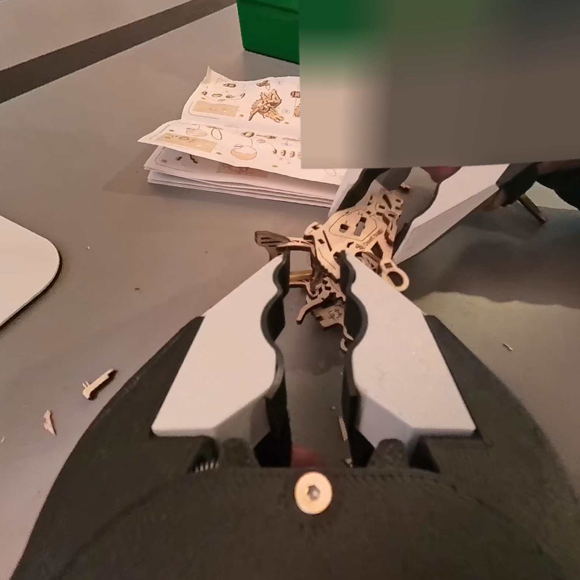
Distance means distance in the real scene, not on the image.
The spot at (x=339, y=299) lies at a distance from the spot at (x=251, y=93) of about 261 mm.
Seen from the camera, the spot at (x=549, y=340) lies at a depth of 193 mm.
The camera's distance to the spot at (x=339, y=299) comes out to 170 mm.
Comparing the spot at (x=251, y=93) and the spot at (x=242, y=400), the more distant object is the spot at (x=251, y=93).
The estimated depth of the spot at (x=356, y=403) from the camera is 69 mm.
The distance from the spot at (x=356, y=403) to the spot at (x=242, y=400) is 27 mm.
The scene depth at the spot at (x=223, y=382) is 75 mm.
